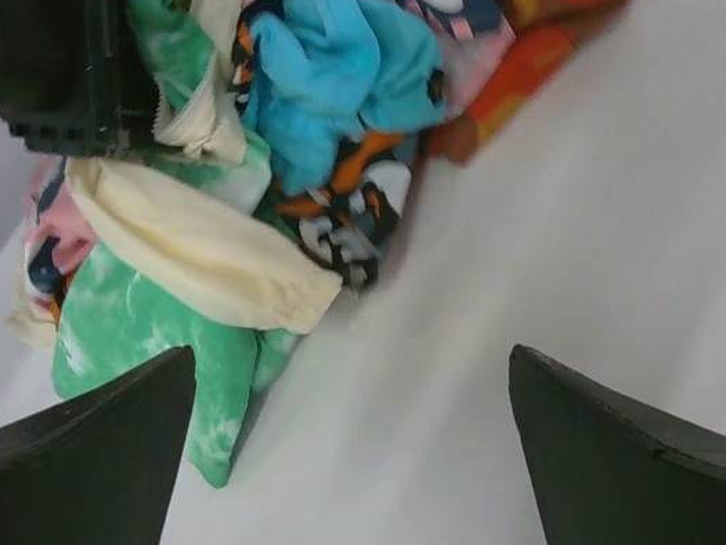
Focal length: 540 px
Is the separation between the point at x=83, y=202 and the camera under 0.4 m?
yes
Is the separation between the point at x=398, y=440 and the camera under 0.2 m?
no
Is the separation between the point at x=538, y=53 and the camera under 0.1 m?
no
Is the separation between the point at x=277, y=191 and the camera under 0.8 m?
yes
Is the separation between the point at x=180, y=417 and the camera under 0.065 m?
no
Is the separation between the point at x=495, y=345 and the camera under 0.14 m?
no
